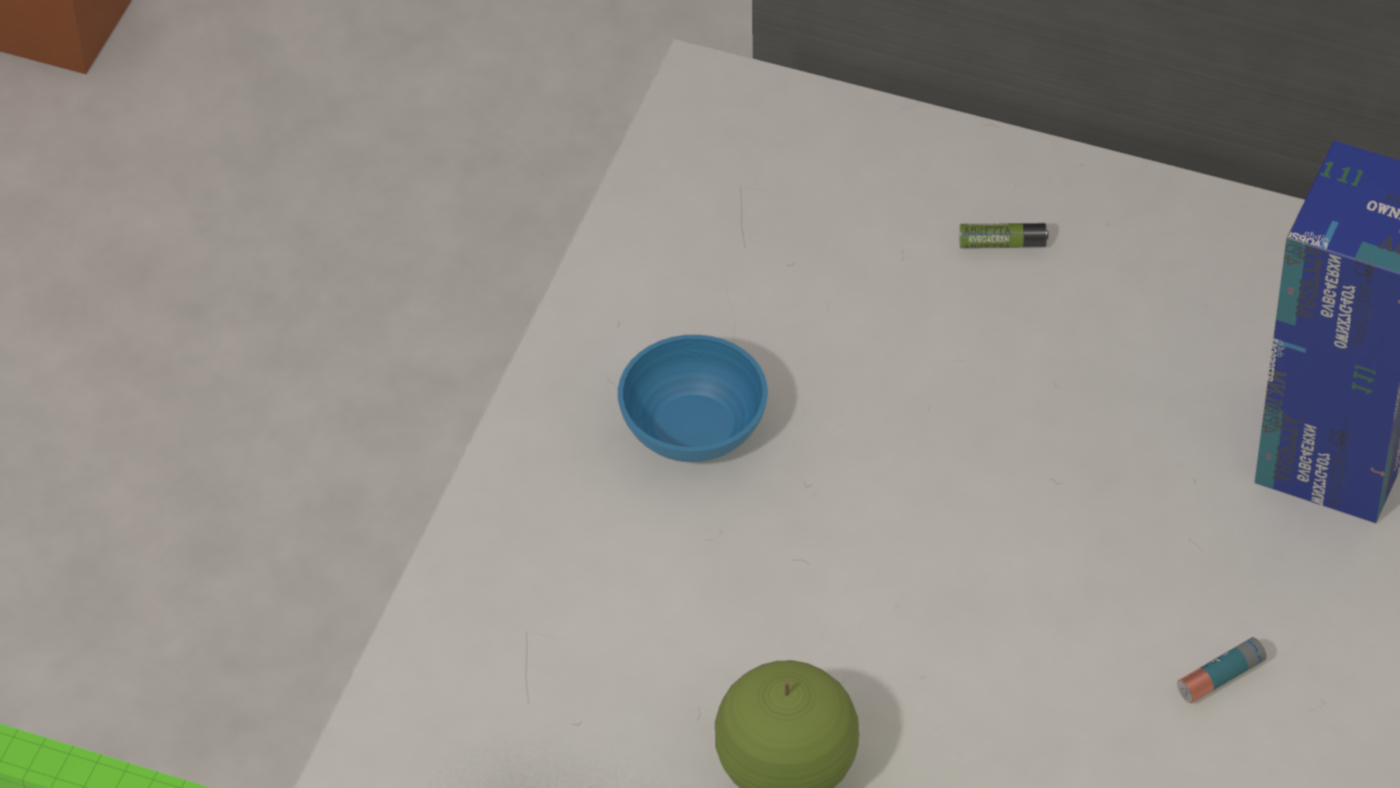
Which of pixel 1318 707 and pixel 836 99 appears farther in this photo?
pixel 836 99

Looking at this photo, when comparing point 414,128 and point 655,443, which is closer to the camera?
point 655,443

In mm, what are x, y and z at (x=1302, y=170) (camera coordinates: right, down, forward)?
(383, -142, 2824)

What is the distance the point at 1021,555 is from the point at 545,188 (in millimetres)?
1281

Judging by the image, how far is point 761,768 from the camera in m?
2.287

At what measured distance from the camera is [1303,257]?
2.305 m

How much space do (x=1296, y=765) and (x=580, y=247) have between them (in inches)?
20.89

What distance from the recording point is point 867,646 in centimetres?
239.6

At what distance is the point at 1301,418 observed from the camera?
2.402m

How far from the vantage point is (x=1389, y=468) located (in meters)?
2.419

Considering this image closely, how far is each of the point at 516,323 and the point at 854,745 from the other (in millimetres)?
1297

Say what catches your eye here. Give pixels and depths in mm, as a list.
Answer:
- battery [1003,235]: 2562 mm

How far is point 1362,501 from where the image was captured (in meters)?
2.432

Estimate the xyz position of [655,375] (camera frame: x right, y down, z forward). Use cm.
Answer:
(-2.5, -1.0, 249.6)

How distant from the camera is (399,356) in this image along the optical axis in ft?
11.615

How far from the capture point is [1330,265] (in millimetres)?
2301

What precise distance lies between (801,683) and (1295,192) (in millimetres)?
695

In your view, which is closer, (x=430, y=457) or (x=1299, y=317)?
(x=1299, y=317)
